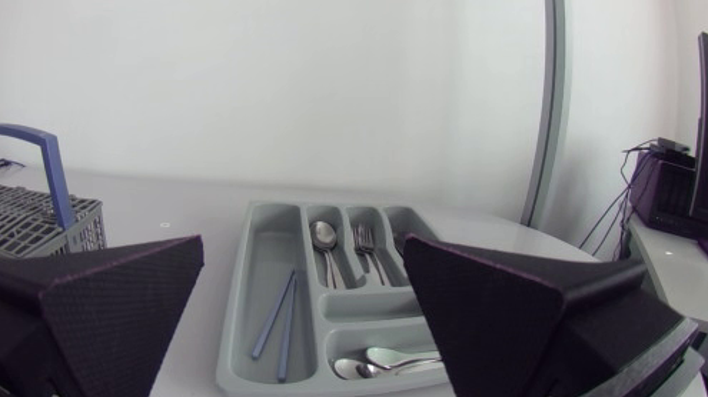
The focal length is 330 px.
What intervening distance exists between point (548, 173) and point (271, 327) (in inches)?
25.11

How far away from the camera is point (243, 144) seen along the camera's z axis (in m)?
0.76

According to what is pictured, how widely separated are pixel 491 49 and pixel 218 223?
807 millimetres

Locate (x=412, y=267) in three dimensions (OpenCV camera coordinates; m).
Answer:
(0.020, 0.023, 0.106)

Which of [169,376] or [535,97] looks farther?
[535,97]

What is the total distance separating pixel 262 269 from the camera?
0.44 metres

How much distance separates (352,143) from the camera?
2.627 feet

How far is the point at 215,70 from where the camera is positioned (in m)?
0.68

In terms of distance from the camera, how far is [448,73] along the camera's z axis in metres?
0.78

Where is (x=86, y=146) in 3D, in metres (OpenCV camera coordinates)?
(-0.743, -0.127, 0.677)

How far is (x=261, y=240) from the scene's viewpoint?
50.9cm

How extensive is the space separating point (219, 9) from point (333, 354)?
0.76 m

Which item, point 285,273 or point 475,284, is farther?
point 285,273

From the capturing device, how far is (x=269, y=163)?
0.78 metres

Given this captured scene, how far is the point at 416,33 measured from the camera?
28.80 inches

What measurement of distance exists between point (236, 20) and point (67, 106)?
561 mm

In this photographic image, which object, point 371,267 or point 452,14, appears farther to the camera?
point 452,14

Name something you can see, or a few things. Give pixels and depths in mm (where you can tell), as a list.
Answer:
- basket [13,217]
- organizer [238,306]: 296 mm
